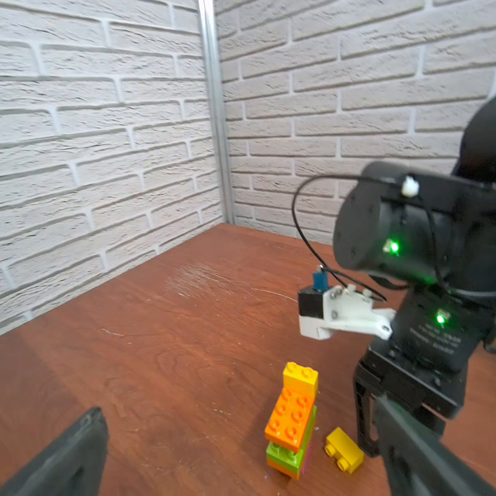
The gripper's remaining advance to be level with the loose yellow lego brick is 0.104 m.
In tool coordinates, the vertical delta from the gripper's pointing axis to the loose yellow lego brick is 0.200 m down.
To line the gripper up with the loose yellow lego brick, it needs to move 0.101 m to the right.
